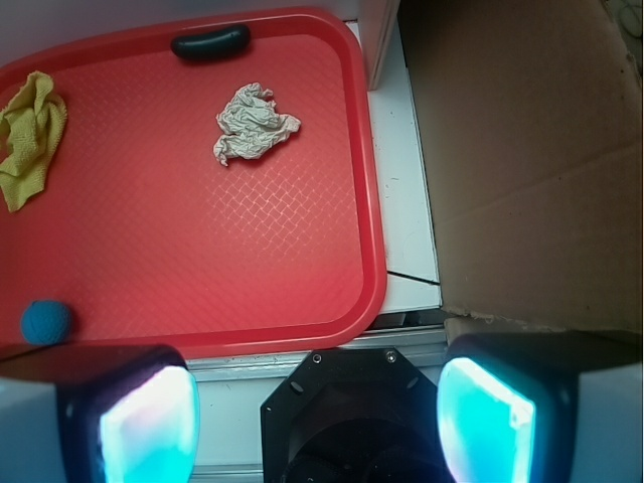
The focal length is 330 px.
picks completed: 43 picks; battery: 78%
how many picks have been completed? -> 43 picks have been completed.
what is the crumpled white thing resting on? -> the crumpled white thing is on the red tray.
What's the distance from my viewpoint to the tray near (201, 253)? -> 291 mm
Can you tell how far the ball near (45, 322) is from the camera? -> 265 mm
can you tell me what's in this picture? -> a red tray holds a yellow cloth, a crumpled white wad, a dark elongated object and a blue ball, with cardboard off to the right and parts of a gripper along the bottom.
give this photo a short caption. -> a gripper hovers by a red tray with a few small items scattered on it.
